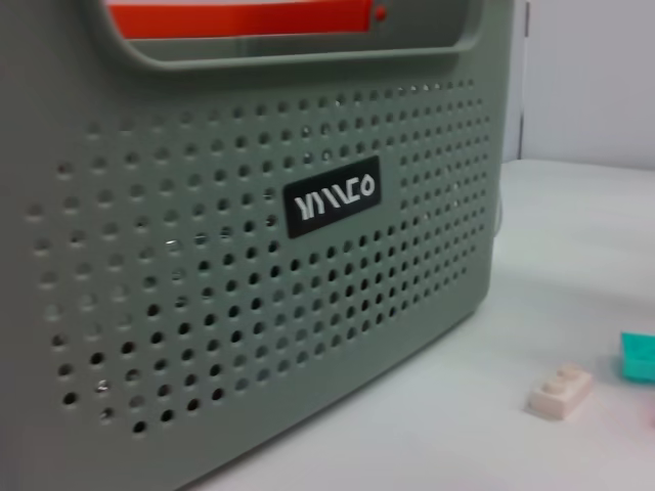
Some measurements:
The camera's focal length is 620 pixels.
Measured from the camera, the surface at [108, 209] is 0.191 m away.
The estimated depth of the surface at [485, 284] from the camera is 0.381 m.
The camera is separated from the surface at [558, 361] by 0.331 m.
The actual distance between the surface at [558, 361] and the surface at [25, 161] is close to 0.274 m.
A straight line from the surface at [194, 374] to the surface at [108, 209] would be 0.071 m long.
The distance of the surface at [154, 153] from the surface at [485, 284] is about 0.245 m.
